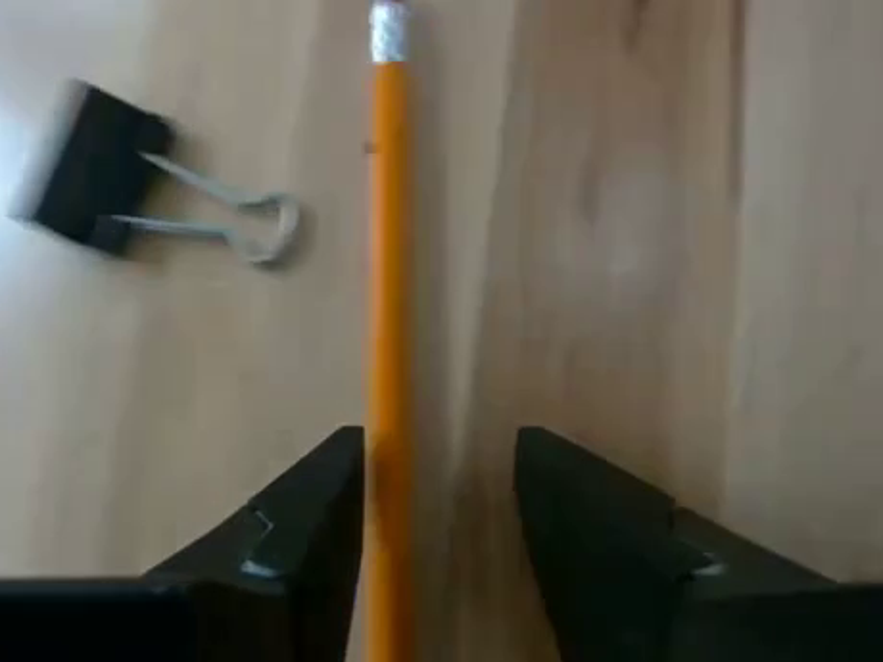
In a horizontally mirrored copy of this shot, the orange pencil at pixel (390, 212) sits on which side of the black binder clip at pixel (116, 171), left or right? Left.
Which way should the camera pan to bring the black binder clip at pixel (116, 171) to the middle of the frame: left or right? Left.
